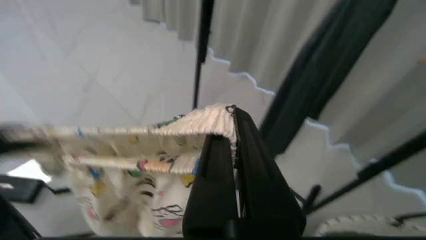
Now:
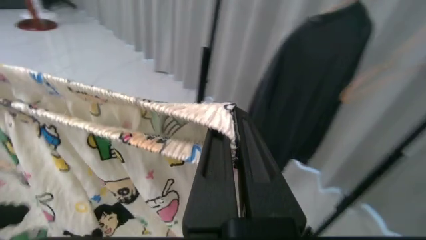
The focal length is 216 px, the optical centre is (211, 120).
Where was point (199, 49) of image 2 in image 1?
out of view
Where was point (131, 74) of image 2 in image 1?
[117, 24]
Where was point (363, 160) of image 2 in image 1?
[380, 116]
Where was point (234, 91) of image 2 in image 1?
[237, 41]
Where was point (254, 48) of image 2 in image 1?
out of view
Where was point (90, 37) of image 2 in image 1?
out of view
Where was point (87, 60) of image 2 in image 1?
[63, 8]
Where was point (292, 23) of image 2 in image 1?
out of view
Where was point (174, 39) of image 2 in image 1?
out of view
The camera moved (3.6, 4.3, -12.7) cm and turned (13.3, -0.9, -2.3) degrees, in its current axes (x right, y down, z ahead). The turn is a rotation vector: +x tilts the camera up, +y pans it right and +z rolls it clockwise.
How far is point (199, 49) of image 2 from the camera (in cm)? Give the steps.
Match in image 1: out of view, so can't triangulate
Estimated depth ≈ 170.3 cm
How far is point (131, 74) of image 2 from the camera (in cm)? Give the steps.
Match in image 1: (117, 24)
Lens distortion: small
Without the rotation = (117, 24) rotated by (-13.3, 0.9, 2.3) degrees = (130, 76)
Shift in y = 76 - 74 = 2 px, too small to triangulate
Estimated depth ≈ 203.8 cm
